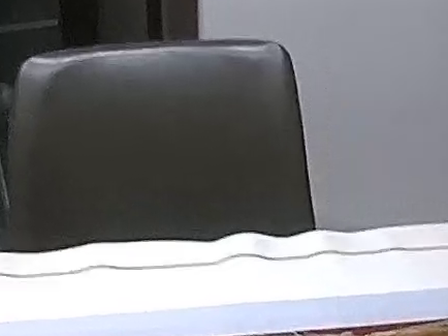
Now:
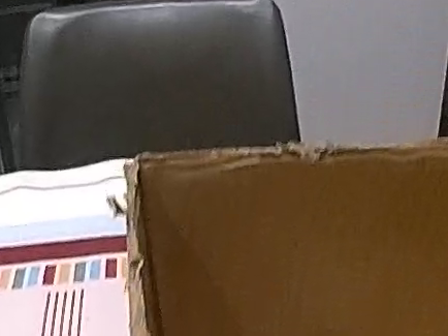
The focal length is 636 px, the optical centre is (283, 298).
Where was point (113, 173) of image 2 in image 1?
[95, 261]
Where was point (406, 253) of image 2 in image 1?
out of view
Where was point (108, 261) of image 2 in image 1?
out of view
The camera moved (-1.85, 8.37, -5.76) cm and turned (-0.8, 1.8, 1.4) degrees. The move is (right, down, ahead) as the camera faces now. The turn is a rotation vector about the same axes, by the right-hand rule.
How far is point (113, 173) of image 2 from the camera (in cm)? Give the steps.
Match in image 1: (95, 261)
Lens distortion: too large to triangulate
Depth ≈ 60.0 cm
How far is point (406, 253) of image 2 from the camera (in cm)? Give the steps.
Match in image 1: out of view, so can't triangulate
Depth ≈ 33.9 cm
